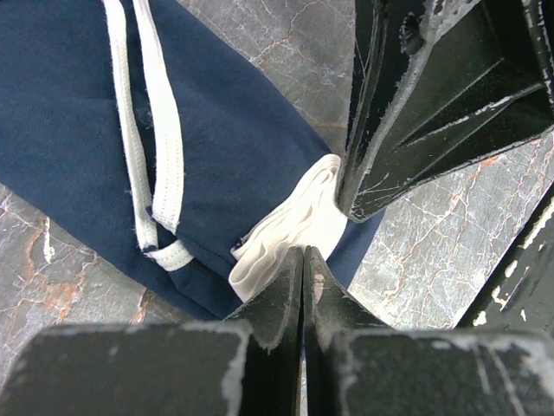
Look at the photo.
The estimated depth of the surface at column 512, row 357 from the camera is 3 cm.
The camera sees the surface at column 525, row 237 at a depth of 20 cm.
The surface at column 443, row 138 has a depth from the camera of 13 cm.
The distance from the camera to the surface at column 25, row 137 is 14 cm.
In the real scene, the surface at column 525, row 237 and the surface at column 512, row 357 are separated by 20 cm, point to point.
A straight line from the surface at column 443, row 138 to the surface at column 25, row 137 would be 15 cm long.
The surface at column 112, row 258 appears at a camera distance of 14 cm.
